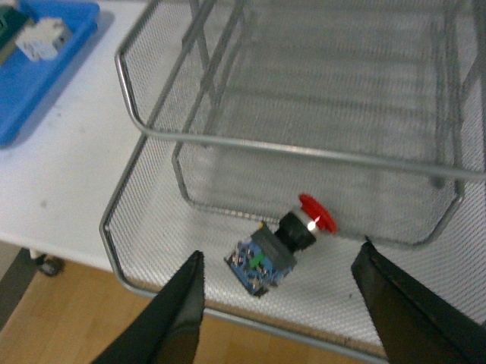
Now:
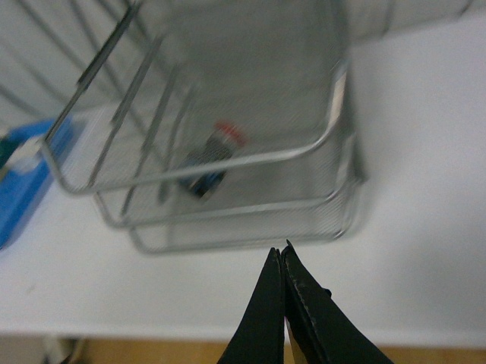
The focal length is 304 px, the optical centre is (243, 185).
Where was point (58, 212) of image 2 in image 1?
[77, 122]
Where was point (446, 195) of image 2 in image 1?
out of view
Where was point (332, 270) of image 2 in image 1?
hidden
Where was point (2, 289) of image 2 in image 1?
[8, 193]
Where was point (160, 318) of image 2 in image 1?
hidden
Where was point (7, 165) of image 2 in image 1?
[14, 44]
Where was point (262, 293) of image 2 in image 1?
on the gripper
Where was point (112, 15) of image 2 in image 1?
out of view
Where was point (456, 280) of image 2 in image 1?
out of view
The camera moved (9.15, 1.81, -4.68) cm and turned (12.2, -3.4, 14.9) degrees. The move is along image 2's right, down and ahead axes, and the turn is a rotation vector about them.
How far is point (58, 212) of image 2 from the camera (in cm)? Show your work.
In image 1: (77, 122)
Lens distortion: small
With the camera's turn undone = (77, 122) rotated by (-12.2, 3.4, -14.9) degrees = (99, 228)
Parallax in x = 99 − 58 = 41 px
Pixels from centre = 99 − 243 = -144 px
Depth = (focal length × move right − pixels from centre × move ahead) ÷ parallax = (304 × 9.15 − (-144) × (-4.68)) ÷ 41 = (2781.6 − 673.92) ÷ 41 = 2107.68 ÷ 41 = 51.4 cm
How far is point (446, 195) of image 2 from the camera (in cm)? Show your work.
In image 1: out of view, so can't triangulate
Depth ≈ 31.7 cm
